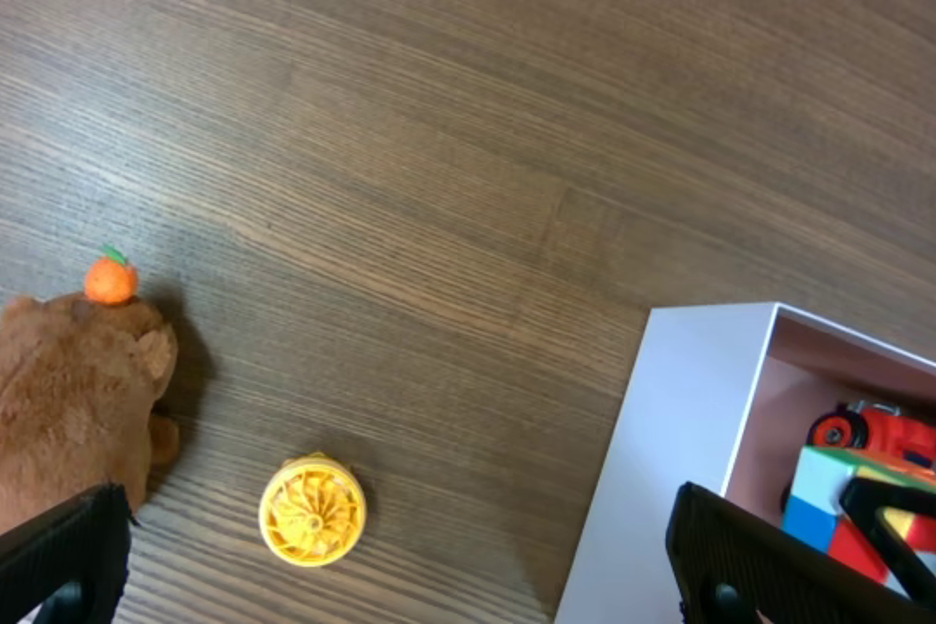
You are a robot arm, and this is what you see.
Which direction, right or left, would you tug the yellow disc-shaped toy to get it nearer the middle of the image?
right
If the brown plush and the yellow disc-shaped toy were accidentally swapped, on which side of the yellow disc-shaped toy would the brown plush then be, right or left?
right
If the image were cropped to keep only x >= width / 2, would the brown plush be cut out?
yes
